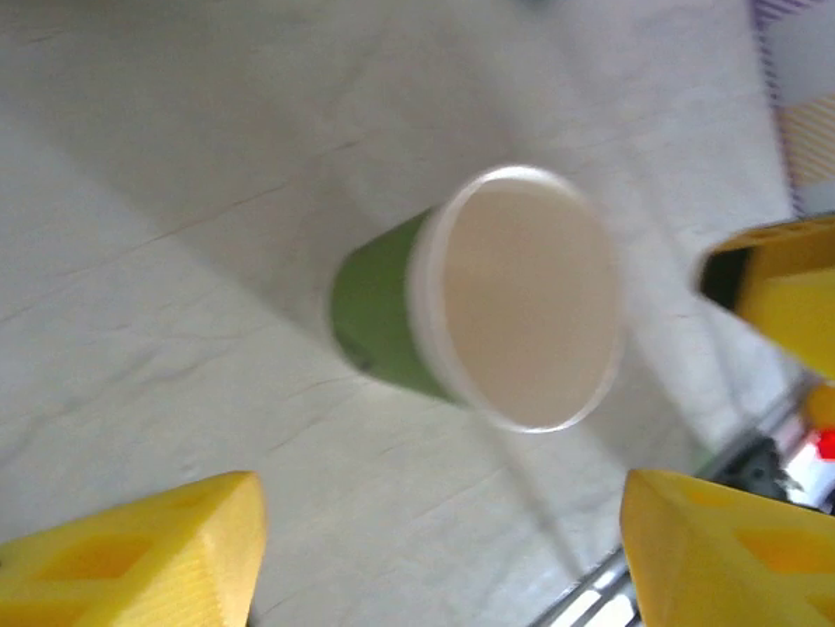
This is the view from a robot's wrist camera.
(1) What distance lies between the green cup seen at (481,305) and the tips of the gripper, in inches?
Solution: ~6.4 inches
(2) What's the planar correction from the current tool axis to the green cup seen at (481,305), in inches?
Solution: right by 0.8 inches and down by 1.7 inches
